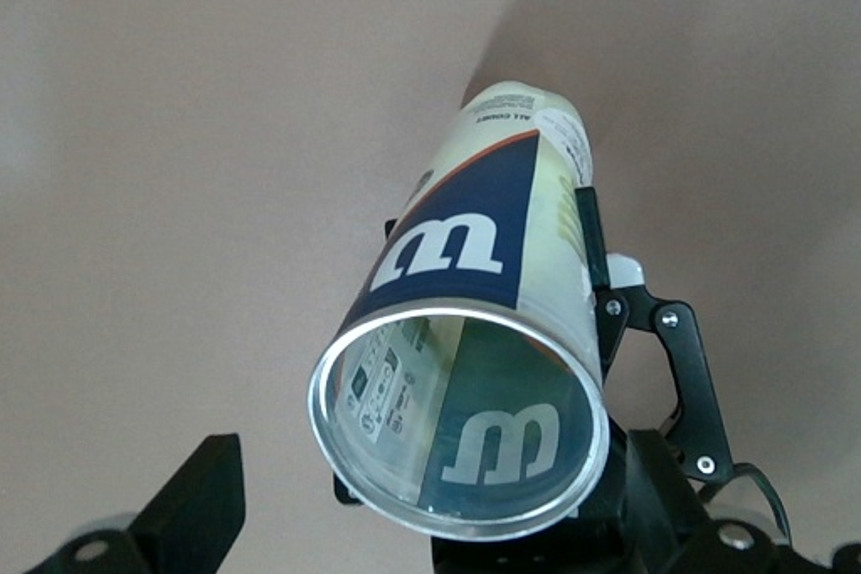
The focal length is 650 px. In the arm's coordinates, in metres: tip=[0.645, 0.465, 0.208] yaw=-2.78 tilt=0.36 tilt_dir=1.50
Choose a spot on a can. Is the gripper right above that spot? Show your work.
Can: at (458, 411)
Spot straight below the gripper: (464, 334)
Offset right in the picture ≈ 0.001 m
Offset up in the picture ≈ -0.010 m
Picture right, in the arm's axes = (cos(yaw), sin(yaw)) = (cos(-2.78), sin(-2.78)) = (-0.935, -0.354)
Picture up, in the arm's axes = (-sin(yaw), cos(yaw)) = (0.354, -0.935)
Move = offset right × picture right + offset up × picture up = 0.001 × (-0.935, -0.354) + (-0.010) × (0.354, -0.935) = (-0.004, 0.009) m
Goal = tip + move = (0.645, 0.465) + (-0.004, 0.009) = (0.641, 0.474) m
Distance to move = √((-0.004)² + 0.009²) = 0.010 m
Lined up (within 0.02 m)? 0.010 < 0.02, so yes
